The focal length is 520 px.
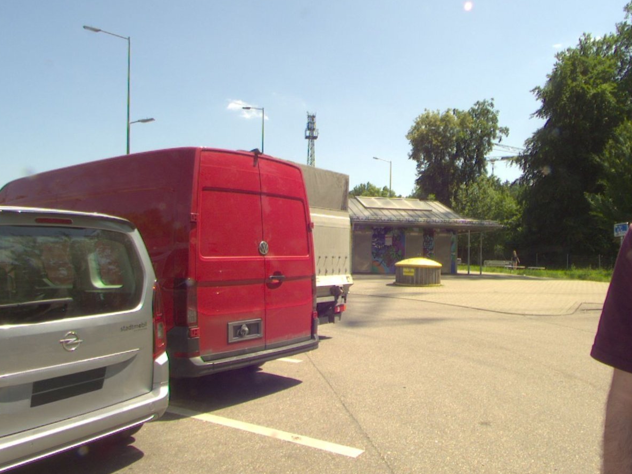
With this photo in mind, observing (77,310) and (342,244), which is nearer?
(77,310)

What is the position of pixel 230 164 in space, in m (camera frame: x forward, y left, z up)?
(5.35, 0.86, 0.71)

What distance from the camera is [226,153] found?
211 inches

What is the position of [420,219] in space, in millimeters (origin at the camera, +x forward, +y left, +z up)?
(28027, -5685, 910)

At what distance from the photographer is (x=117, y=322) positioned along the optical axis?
3674 millimetres

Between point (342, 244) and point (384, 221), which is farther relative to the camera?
point (384, 221)

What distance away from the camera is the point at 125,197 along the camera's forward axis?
5695mm

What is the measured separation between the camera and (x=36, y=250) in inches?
132

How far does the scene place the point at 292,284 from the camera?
5.88 m

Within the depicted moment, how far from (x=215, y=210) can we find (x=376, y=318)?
25.4ft

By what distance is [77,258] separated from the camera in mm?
4316

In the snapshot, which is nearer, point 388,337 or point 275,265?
point 275,265

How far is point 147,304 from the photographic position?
3968 mm

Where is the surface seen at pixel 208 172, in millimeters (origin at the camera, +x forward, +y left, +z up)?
(5173, 1035, 600)

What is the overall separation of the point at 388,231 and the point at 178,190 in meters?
24.9

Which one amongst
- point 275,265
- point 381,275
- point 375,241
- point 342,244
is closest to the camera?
point 275,265

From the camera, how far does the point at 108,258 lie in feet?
12.4

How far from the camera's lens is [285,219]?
19.3 ft

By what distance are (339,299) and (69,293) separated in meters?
6.16

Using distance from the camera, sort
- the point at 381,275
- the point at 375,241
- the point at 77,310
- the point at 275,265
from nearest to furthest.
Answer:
1. the point at 77,310
2. the point at 275,265
3. the point at 381,275
4. the point at 375,241

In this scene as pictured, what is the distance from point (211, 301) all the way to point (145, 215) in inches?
45.2

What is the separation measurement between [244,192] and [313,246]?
1.21 meters

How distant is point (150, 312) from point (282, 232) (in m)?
2.13
